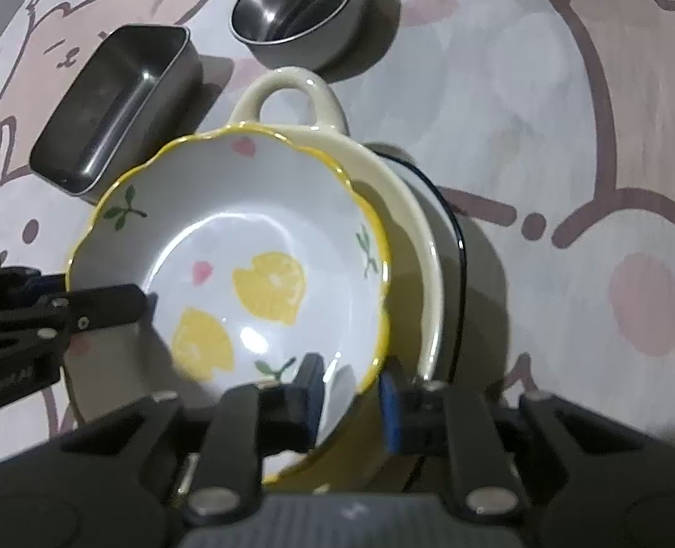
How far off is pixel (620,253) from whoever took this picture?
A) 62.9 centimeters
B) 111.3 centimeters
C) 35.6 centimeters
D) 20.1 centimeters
D

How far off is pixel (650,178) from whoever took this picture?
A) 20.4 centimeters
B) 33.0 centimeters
A

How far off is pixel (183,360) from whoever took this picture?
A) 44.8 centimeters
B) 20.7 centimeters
B

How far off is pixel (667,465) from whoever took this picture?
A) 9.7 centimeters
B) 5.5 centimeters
B

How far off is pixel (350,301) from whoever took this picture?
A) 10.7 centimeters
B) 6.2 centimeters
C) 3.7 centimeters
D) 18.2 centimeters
D

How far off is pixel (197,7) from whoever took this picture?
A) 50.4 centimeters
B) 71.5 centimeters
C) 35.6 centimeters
C

